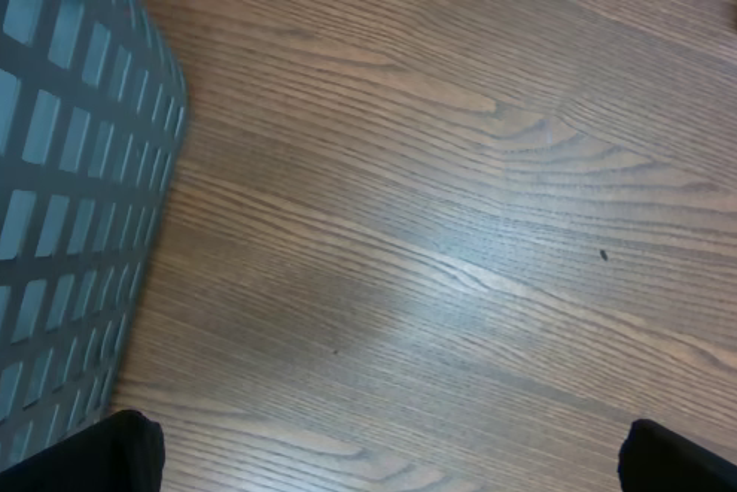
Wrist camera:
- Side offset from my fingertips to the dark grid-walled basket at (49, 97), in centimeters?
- Left: 12.6 centimeters
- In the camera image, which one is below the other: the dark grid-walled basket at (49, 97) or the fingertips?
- The fingertips
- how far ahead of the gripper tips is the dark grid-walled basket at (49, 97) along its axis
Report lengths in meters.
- 0.118 meters
